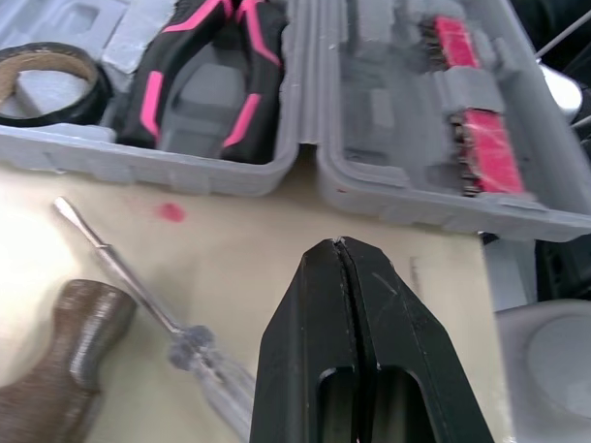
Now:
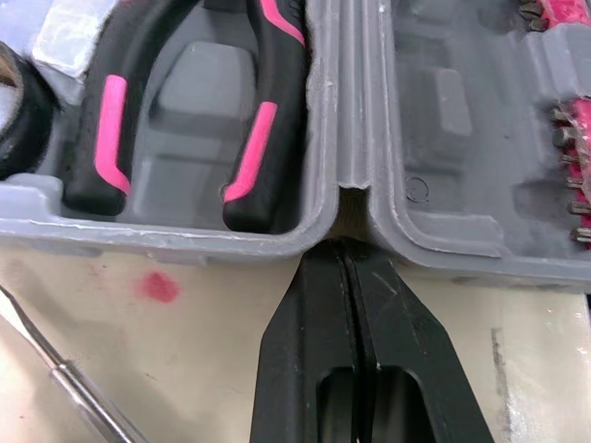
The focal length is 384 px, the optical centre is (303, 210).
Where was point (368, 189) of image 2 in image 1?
[317, 144]
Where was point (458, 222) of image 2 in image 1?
[376, 167]
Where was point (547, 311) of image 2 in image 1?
[451, 249]
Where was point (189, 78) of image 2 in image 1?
[203, 84]
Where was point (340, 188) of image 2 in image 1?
[299, 144]
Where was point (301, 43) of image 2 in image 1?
[279, 63]
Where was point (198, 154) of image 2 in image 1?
[207, 128]
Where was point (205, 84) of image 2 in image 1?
[214, 88]
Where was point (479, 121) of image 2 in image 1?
[400, 122]
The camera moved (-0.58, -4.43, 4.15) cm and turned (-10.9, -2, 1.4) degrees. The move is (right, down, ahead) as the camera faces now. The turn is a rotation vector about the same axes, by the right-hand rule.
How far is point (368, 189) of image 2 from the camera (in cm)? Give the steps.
In image 1: (317, 144)
Lens distortion: small
Corrected for the turn = (317, 144) rotated by (10.9, 2, -1.4) degrees = (329, 65)
Parallax in y = 65 - 189 = -124 px
Pixels from centre = 65 - 210 = -145 px
Depth = (focal length × move down - pixels from centre × move ahead) / parallax = (384 × (-4.43) - (-145) × 4.15) / (-124) = (-1701.12 - (-601.75)) / (-124) = -1099.37 / (-124) = 8.9 cm
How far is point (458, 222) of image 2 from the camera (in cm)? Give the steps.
In image 1: (376, 167)
Lens distortion: small
Corrected for the turn = (376, 167) rotated by (10.9, 2, -1.4) degrees = (391, 88)
Parallax in y = 88 - 222 = -134 px
Pixels from centre = 88 - 210 = -122 px
Depth = (focal length × move down - pixels from centre × move ahead) / parallax = (384 × (-4.43) - (-122) × 4.15) / (-134) = (-1701.12 - (-506.3)) / (-134) = -1194.82 / (-134) = 8.9 cm
